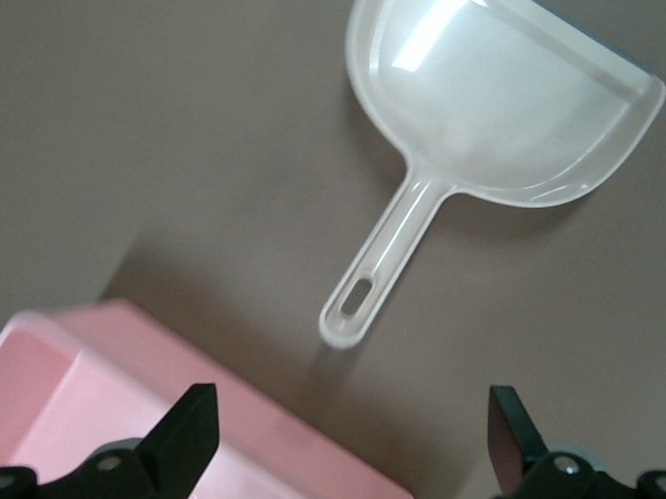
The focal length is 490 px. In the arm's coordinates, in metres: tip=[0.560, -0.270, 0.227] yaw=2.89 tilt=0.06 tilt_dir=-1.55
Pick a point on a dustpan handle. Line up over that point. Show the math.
Dustpan handle: at (358, 297)
Where the gripper would land: (374, 309)
Gap right in the image ≈ -0.013 m
Gap up in the image ≈ 0.007 m
Image right, in the arm's axes = (cos(yaw), sin(yaw)) = (cos(2.89), sin(2.89)) = (-0.969, 0.249)
Image up, in the arm's axes = (-sin(yaw), cos(yaw)) = (-0.249, -0.969)
Move = gap right * image right + gap up * image up = -0.013 * (-0.969, 0.249) + 0.007 * (-0.249, -0.969) = (0.011, -0.010) m
New position = tip + move = (0.560, -0.270) + (0.011, -0.010) = (0.571, -0.280) m
Length of the move = sqrt(0.011^2 + (-0.010)^2) = 0.015 m
Lined up before moving (within 0.02 m)? 0.015 < 0.02, so yes
